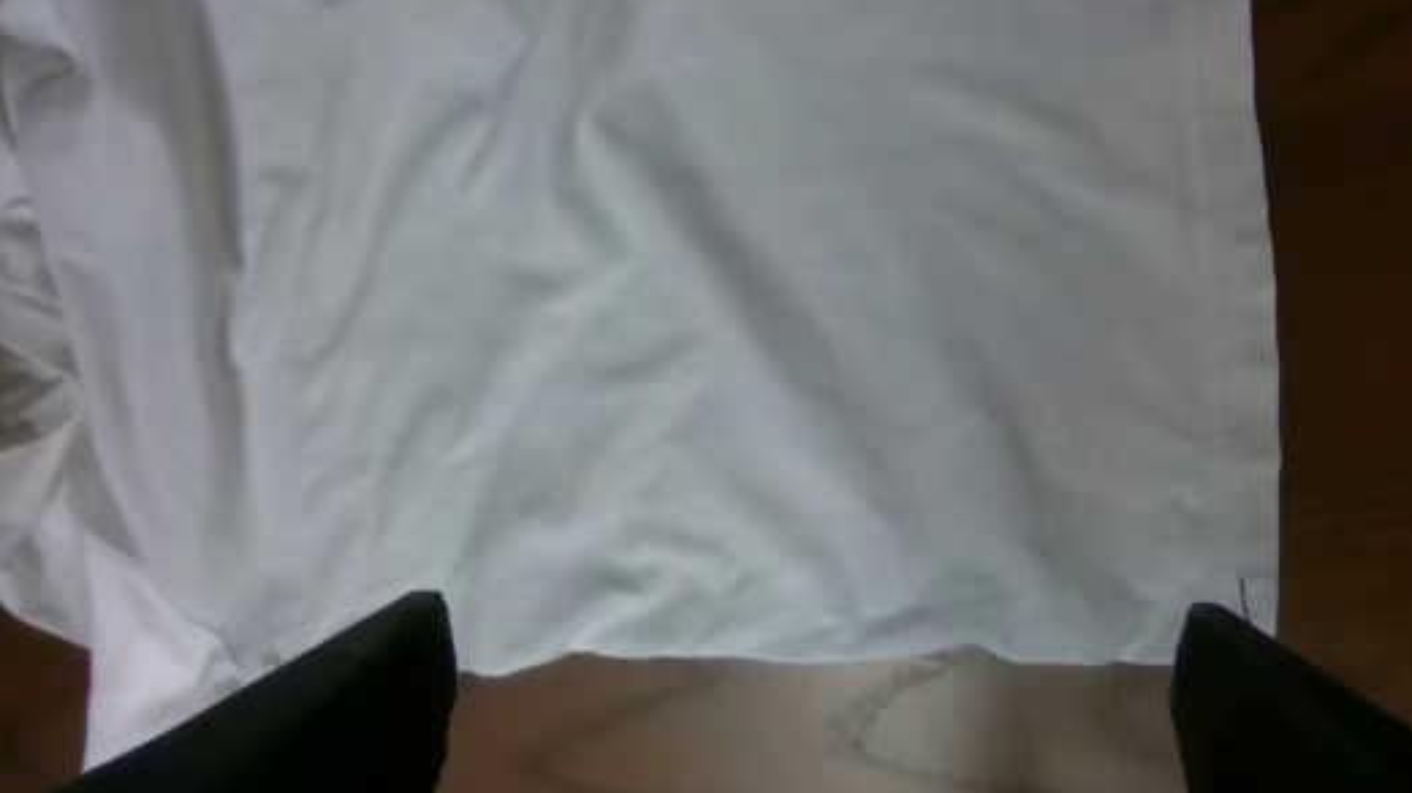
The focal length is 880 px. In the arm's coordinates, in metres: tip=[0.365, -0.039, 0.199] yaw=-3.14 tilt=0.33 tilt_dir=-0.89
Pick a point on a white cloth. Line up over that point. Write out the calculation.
White cloth: at (615, 237)
Where the gripper would land: (948, 347)
Error right in the image: about -0.121 m
Error up in the image: about 0.034 m
Image right, in the arm's axes = (cos(yaw), sin(yaw)) = (cos(-3.14), sin(-3.14)) = (-1.000, -0.002)
Image up, in the arm's axes = (-sin(yaw), cos(yaw)) = (0.002, -1.000)
Move = error right * image right + error up * image up = -0.121 * (-1.000, -0.002) + 0.034 * (0.002, -1.000) = (0.121, -0.034) m
Goal = tip + move = (0.365, -0.039) + (0.121, -0.034) = (0.486, -0.073) m
Distance to move = sqrt(0.121^2 + (-0.034)^2) = 0.126 m
Lined up already (within 0.02 m)? 0.126 >= 0.02, so no
